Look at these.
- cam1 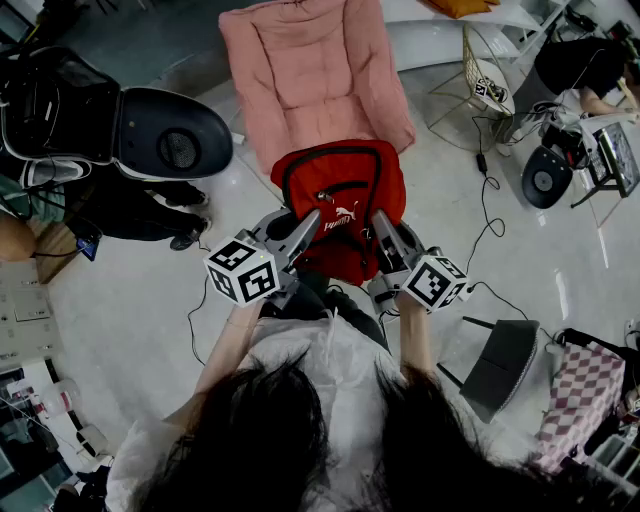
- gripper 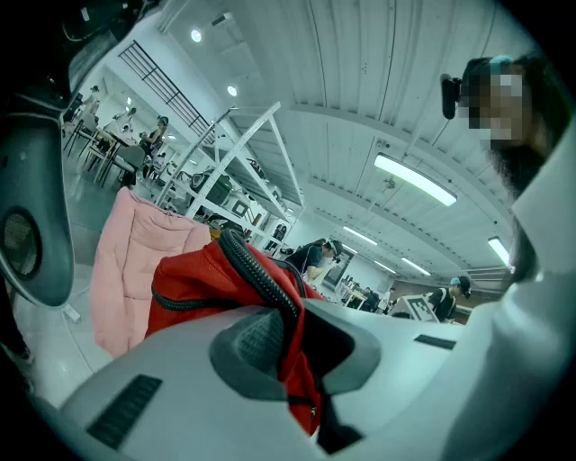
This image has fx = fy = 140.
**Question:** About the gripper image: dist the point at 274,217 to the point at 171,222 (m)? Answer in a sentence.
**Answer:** The distance of the point at 274,217 from the point at 171,222 is about 2.16 metres.

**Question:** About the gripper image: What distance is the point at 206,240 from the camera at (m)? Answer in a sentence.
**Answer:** The estimated depth of the point at 206,240 from the camera is 0.84 metres.

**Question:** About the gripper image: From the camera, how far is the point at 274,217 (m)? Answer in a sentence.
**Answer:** From where the picture was taken, the point at 274,217 is about 2.75 metres away.

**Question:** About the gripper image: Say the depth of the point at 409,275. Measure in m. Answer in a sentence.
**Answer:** The range from the camera to the point at 409,275 is 3.81 metres.

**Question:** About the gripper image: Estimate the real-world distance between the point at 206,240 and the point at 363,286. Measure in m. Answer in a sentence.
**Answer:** Taking depth into account, the point at 206,240 and the point at 363,286 are 5.13 metres apart.

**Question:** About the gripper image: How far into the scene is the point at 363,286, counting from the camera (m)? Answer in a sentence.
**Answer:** The estimated depth of the point at 363,286 from the camera is 4.33 metres.

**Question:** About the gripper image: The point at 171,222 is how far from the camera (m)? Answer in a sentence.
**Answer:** From where the picture was taken, the point at 171,222 is about 0.64 metres away.

